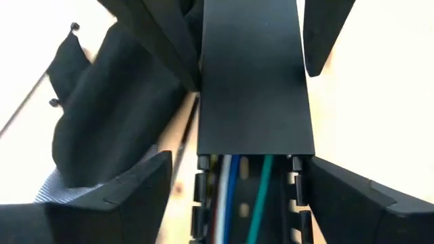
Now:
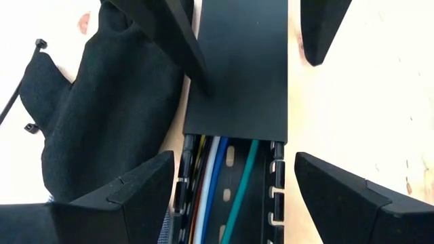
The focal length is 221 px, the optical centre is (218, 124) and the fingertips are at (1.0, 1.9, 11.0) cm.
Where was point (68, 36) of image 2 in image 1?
[98, 20]
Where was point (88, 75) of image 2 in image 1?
[104, 60]
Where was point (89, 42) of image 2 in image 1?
[110, 28]
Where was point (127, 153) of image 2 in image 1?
[126, 140]
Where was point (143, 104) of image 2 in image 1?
[148, 95]
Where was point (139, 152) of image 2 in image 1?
[138, 140]
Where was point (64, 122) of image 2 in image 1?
[75, 102]
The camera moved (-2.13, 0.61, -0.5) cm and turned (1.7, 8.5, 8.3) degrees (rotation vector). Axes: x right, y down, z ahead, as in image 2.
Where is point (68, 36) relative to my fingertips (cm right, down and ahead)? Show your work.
Match in image 1: (98, 20)
Lens distortion: small
With the camera's turn undone = (98, 20) rotated by (-1.7, -8.5, -8.3) degrees = (38, 40)
Parallax in x = 38 - 68 = -30 px
Pixels from centre = 38 - 218 = -180 px
Depth = (focal length * move right - pixels from centre * move ahead) / parallax = (221 * (-2.13) - (-180) * (-0.5)) / (-30) = (-470.73 - 90) / (-30) = -560.73 / (-30) = 18.7 cm
Right of the camera ≈ -12.9 cm
Down from the camera ≈ -7.6 cm
From the fingertips = (right, down, depth) - fingertips = (-12.9, -7.6, 18.7) - (1.0, 1.9, 11.0) = (-13.9, -9.5, 7.7) cm
Between the fingers? no
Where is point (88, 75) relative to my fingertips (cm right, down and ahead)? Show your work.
Match in image 1: (104, 60)
Lens distortion: small
With the camera's turn undone = (104, 60) rotated by (-1.7, -8.5, -8.3) degrees = (51, 82)
Parallax in x = 51 - 88 = -37 px
Pixels from centre = 51 - 218 = -167 px
Depth = (focal length * move right - pixels from centre * move ahead) / parallax = (221 * (-2.13) - (-167) * (-0.5)) / (-37) = (-470.73 - 83.5) / (-37) = -554.23 / (-37) = 15.0 cm
Right of the camera ≈ -9.0 cm
Down from the camera ≈ -3.4 cm
From the fingertips = (right, down, depth) - fingertips = (-9.0, -3.4, 15.0) - (1.0, 1.9, 11.0) = (-10.0, -5.3, 4.0) cm
Between the fingers? no
